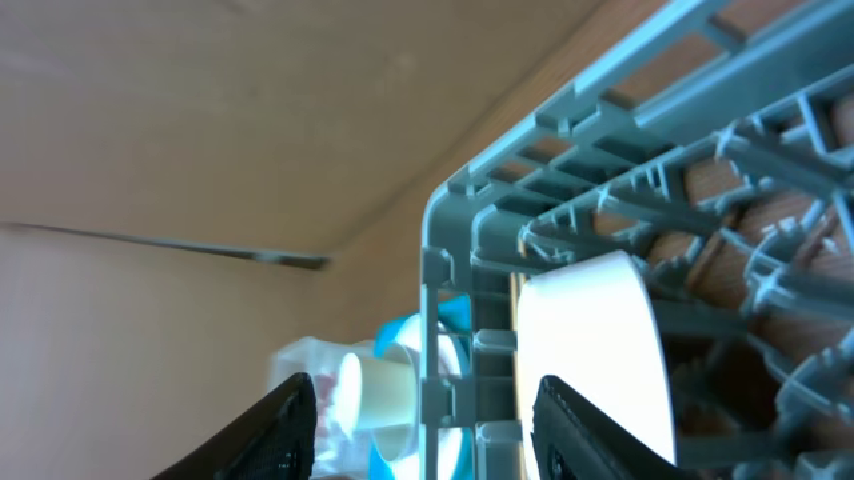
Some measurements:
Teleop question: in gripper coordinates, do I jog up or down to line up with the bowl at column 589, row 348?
down
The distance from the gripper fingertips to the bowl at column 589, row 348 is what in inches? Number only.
4.5
